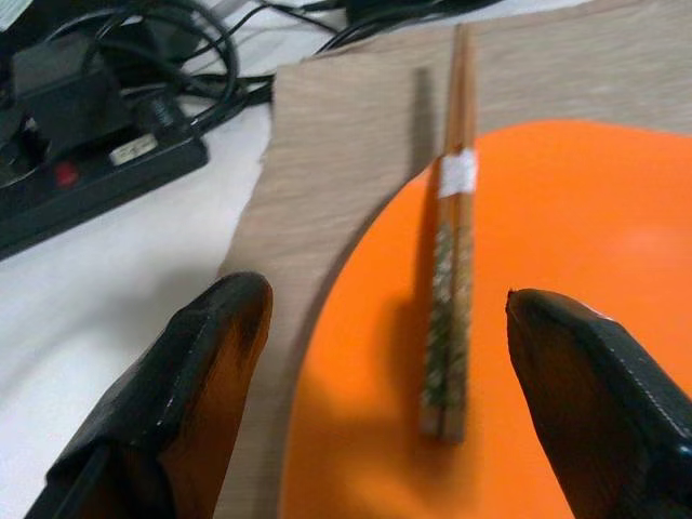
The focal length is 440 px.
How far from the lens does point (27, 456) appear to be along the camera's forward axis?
0.160 metres

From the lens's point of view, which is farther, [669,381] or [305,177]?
[305,177]

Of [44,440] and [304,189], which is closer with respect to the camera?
[44,440]

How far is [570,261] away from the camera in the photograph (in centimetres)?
15.9

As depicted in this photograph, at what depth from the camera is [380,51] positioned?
12.42 inches

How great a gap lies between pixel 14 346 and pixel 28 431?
0.053 meters

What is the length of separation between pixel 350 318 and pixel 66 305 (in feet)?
0.501

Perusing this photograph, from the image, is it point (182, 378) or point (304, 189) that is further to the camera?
point (304, 189)

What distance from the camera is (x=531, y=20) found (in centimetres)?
31.6

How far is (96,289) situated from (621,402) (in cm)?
22.9

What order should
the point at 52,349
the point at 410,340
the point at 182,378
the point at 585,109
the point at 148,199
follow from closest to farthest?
the point at 182,378 → the point at 410,340 → the point at 52,349 → the point at 585,109 → the point at 148,199

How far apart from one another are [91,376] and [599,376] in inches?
7.35

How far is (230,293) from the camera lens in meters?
0.088

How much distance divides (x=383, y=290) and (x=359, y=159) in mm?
96

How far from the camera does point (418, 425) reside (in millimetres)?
127

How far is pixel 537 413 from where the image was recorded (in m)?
0.088

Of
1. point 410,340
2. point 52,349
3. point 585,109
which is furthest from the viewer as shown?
point 585,109

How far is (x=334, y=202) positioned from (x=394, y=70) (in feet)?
0.423

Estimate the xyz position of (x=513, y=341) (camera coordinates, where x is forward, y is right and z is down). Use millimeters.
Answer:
(100, 37, 19)

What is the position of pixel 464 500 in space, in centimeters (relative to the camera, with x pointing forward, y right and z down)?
(11.4, 3.0, 6.4)

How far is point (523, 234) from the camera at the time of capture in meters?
0.171

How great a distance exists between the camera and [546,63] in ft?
0.895

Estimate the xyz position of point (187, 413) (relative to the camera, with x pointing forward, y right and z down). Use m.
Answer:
(0.061, -0.022, 0.022)
